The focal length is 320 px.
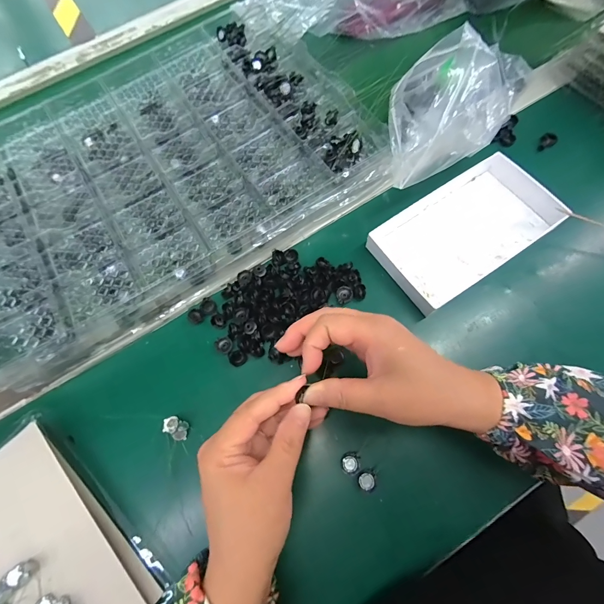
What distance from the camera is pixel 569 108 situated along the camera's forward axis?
40.0 centimetres

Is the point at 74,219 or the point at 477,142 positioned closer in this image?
the point at 477,142

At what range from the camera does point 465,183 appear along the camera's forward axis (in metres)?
0.36

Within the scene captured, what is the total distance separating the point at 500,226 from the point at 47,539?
500 mm

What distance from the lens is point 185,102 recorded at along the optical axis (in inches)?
15.08

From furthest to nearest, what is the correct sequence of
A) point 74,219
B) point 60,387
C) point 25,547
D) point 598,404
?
point 74,219, point 60,387, point 25,547, point 598,404

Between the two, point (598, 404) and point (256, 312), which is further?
point (256, 312)

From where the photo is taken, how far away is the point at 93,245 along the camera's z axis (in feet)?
1.08

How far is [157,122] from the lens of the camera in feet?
1.29

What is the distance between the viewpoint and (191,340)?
318 mm

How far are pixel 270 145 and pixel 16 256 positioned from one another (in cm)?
29.1

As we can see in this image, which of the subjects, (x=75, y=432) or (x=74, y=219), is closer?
(x=75, y=432)

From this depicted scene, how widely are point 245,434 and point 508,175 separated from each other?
0.37 m

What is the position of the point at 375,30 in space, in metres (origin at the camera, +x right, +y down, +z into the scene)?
(0.105, -0.387, 0.458)

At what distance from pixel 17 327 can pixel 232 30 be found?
422mm

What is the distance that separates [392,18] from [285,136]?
30.5cm

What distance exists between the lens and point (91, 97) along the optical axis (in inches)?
15.72

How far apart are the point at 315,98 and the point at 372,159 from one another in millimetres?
112

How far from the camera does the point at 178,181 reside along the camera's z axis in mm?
349

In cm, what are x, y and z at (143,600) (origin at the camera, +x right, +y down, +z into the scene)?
(-11.8, 22.2, 23.4)

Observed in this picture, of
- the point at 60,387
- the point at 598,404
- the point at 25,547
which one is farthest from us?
the point at 60,387

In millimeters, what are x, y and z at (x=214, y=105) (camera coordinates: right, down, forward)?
(-106, -238, 390)

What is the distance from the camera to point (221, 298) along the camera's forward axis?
329mm
